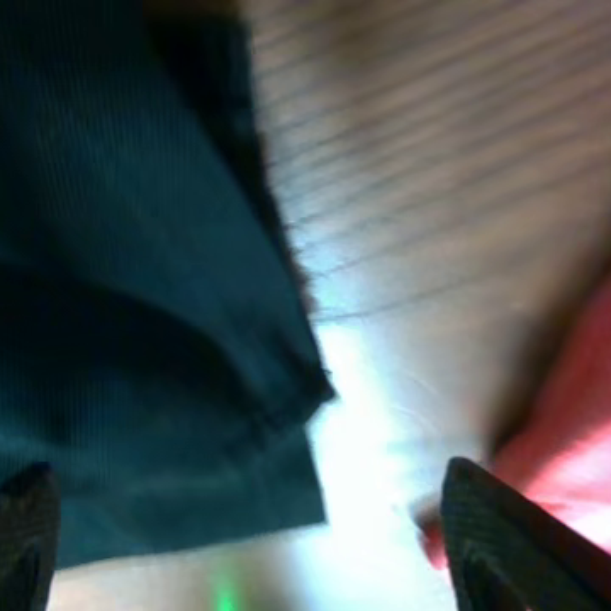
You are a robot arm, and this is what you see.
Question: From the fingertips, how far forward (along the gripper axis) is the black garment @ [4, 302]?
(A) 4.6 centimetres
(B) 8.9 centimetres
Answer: (A) 4.6 centimetres

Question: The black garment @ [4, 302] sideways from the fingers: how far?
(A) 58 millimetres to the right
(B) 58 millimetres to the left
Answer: (B) 58 millimetres to the left

